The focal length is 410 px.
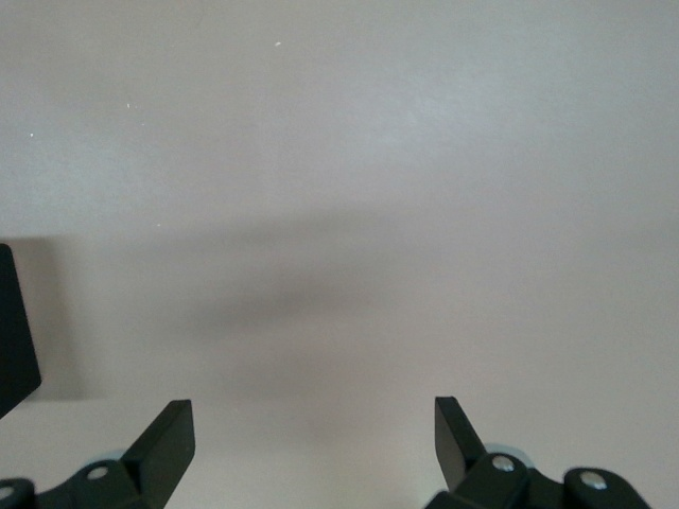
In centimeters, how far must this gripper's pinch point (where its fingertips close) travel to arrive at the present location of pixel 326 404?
46.5

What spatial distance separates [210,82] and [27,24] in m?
0.239

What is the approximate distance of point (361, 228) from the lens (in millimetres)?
538

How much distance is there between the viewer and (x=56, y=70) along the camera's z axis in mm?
518

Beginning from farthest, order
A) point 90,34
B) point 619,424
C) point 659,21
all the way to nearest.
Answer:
point 619,424
point 90,34
point 659,21

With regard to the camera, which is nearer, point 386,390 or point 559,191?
point 559,191

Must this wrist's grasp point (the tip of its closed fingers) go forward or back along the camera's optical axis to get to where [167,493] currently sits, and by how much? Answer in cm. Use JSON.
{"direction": "back", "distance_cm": 4.0}

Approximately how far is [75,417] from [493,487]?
0.734m

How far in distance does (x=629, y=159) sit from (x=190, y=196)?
55.5 centimetres

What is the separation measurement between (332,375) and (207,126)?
37.9 cm

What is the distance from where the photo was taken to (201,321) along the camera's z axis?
1.919ft

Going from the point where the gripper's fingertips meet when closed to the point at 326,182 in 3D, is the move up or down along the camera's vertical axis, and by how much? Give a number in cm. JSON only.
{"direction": "up", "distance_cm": 15.4}

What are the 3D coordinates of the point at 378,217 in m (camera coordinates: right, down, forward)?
(0.047, -0.050, 0.534)

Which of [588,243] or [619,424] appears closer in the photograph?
[588,243]

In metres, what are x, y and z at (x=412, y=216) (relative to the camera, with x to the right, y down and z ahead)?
(0.090, -0.051, 0.530)

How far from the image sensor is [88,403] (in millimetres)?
630

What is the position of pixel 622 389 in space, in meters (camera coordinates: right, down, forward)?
(0.388, 0.185, 0.563)

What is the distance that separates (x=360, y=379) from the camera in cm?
58.8

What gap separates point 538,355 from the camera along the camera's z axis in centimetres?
56.1

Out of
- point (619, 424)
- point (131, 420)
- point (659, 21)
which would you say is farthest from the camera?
point (131, 420)

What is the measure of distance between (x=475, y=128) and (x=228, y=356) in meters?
0.456

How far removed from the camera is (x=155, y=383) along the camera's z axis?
2.013 feet

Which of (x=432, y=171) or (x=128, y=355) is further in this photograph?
(x=128, y=355)

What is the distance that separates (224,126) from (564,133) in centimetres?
42.1

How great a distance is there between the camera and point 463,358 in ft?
1.869

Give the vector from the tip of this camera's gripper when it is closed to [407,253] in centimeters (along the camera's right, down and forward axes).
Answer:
(9.7, -6.3, 37.8)

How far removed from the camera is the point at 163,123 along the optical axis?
524 mm
